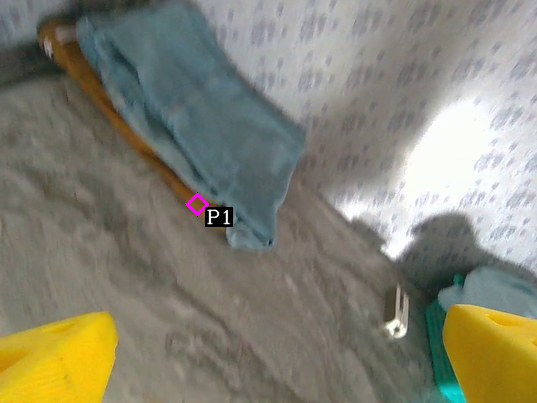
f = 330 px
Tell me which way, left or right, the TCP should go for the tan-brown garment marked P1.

Left

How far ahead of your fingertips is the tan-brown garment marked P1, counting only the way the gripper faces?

0.339m

